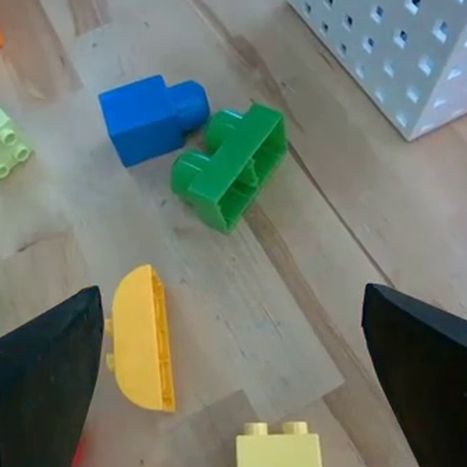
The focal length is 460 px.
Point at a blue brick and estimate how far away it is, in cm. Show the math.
Pixel: (149, 118)
Edge pixels: (108, 132), (208, 96)
Size in pixels = sqrt((208 - 108)^2 + (132 - 96)^2) = 106 px
Real size ≈ 5.9 cm
Depth = focal length * real size / size in pixels = 460 * 5.9 / 106 = 25.6 cm
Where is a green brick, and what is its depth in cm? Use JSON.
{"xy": [232, 164], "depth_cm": 22.7}
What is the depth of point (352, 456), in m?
0.198
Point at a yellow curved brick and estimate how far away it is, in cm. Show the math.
Pixel: (141, 337)
Edge pixels: (131, 271), (144, 409)
Size in pixels = sqrt((144 - 131)^2 + (409 - 271)^2) = 139 px
Real size ≈ 6.1 cm
Depth = focal length * real size / size in pixels = 460 * 6.1 / 139 = 20.2 cm
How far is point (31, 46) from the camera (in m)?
0.326
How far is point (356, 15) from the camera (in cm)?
24.5
